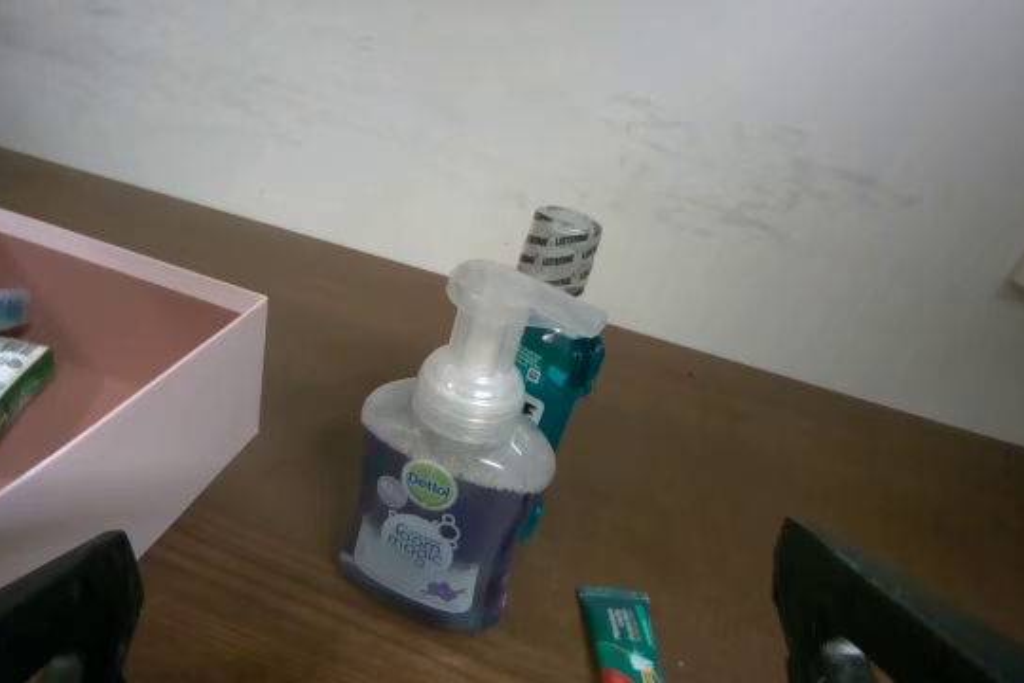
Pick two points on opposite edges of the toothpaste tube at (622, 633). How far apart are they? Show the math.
Actual size: about 2.9 cm
Endpoints: (593, 638), (653, 629)
Size in pixels = sqrt((653 - 593)^2 + (638 - 629)^2) = 61 px
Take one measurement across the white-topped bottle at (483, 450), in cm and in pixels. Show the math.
Actual size: about 8.0 cm
Endpoints: (364, 405), (550, 476)
Size in pixels = sqrt((550 - 364)^2 + (476 - 405)^2) = 199 px
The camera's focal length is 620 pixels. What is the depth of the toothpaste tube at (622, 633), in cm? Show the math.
Distance from the camera = focal length * actual size / size in pixels = 620 * 2.9 / 61 = 29.5 cm
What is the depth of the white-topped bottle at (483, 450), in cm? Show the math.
Distance from the camera = focal length * actual size / size in pixels = 620 * 8.0 / 199 = 24.9 cm
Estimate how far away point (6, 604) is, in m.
0.069
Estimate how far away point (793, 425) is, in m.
0.515
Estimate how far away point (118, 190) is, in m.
0.662
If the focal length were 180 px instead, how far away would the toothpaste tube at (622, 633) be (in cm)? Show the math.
Distance from the camera = focal length * actual size / size in pixels = 180 * 2.9 / 61 = 8.6 cm
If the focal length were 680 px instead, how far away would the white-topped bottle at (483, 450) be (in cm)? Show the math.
Distance from the camera = focal length * actual size / size in pixels = 680 * 8.0 / 199 = 27.3 cm
